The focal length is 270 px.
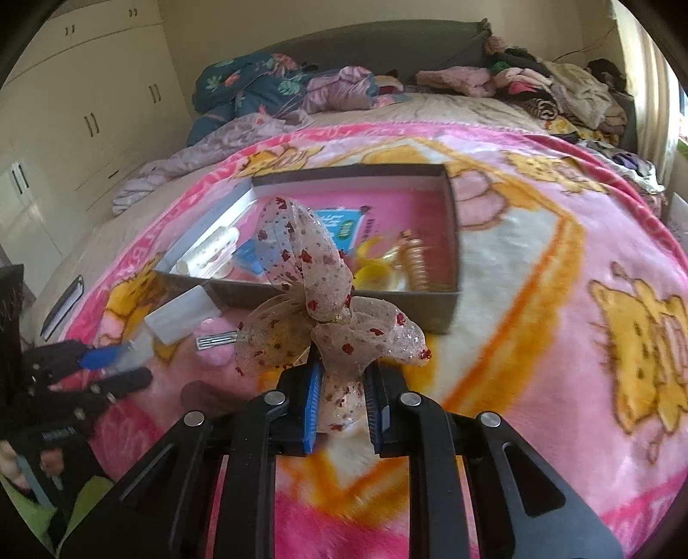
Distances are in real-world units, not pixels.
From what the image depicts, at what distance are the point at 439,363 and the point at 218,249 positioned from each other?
23.3cm

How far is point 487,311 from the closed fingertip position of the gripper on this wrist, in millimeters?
120

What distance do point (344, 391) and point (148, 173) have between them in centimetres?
123.4

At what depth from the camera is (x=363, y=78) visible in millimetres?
940

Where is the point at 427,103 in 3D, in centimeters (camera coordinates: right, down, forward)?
(38.4, -79.9, 93.8)

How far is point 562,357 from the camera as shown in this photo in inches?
5.18

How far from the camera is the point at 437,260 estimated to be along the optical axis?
8.76 inches

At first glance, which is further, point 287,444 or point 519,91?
point 519,91

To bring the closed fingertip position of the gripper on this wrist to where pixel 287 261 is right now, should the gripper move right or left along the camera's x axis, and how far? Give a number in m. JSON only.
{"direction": "left", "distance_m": 0.022}

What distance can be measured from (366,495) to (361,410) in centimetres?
6.1

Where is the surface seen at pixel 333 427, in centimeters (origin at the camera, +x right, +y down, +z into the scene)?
(-0.4, 7.0, 11.5)

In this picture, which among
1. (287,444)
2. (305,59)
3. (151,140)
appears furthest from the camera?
(151,140)

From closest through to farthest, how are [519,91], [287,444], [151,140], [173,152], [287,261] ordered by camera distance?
1. [287,444]
2. [287,261]
3. [519,91]
4. [151,140]
5. [173,152]

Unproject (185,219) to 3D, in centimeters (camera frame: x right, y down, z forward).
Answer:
(-28.2, -11.5, 41.1)

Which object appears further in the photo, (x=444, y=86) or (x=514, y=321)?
(x=444, y=86)

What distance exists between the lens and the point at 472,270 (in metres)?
0.211

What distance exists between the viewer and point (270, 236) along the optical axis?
0.098 meters

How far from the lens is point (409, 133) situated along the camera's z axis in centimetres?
54.4

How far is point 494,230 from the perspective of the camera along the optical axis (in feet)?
0.795

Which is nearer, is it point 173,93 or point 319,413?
point 319,413

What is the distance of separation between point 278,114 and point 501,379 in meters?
1.319

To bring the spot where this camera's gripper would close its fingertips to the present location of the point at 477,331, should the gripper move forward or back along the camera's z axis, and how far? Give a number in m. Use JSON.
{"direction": "forward", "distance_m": 0.039}

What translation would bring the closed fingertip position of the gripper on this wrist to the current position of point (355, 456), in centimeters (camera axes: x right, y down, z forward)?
(0.8, 6.8, 0.6)

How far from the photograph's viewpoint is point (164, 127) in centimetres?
186.1

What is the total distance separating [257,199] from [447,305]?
1.136 ft

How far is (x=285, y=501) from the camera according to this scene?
0.118 metres

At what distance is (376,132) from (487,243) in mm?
487
